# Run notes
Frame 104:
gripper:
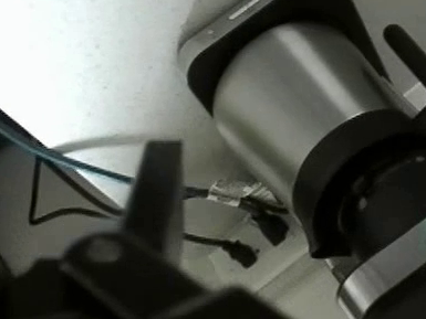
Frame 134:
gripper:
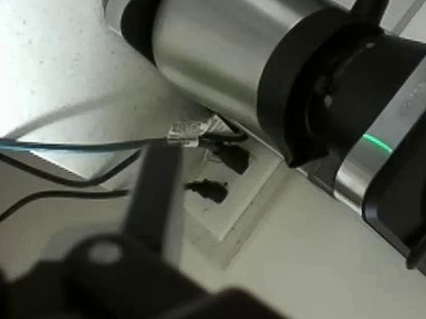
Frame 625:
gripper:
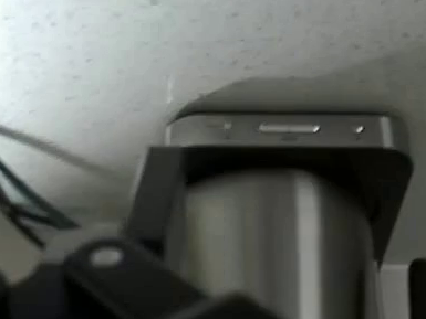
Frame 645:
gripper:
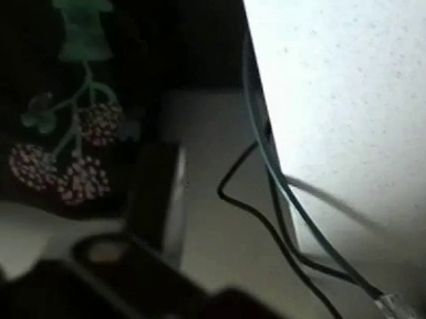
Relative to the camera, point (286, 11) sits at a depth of 60 centimeters.
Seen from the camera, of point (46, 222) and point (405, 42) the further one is point (46, 222).
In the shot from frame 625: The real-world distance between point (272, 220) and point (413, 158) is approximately 14 centimeters.
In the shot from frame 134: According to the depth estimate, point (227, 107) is 70 centimeters from the camera.
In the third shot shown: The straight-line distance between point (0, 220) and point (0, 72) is 33 centimeters.
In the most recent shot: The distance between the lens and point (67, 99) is 104 centimeters.
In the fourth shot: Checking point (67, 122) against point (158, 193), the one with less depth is point (158, 193).
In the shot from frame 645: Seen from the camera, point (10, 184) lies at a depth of 106 centimeters.
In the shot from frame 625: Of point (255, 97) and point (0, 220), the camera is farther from point (0, 220).
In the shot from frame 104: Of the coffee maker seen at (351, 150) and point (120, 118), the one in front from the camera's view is the coffee maker seen at (351, 150).
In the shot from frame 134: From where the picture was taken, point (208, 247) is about 90 centimeters away.
